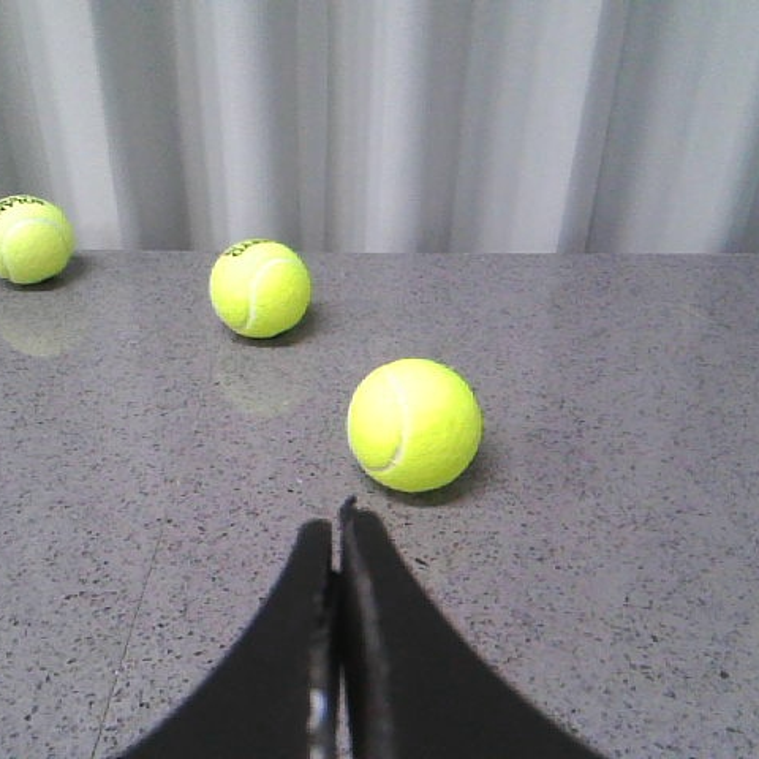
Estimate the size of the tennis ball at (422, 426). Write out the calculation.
Actual size ~ 6.6 cm
Edge pixels: (347, 426), (481, 426)
Size in the image = 481 - 347 = 134 px
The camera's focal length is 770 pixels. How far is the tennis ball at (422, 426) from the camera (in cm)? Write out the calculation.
Distance = focal length * actual size / size in the image = 770 * 6.6 / 134 = 37.9 cm
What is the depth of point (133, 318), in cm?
57.2
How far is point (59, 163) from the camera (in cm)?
65.4
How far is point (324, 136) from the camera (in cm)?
65.5
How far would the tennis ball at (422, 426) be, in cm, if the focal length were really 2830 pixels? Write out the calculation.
Distance = focal length * actual size / size in the image = 2830 * 6.6 / 134 = 139.4 cm
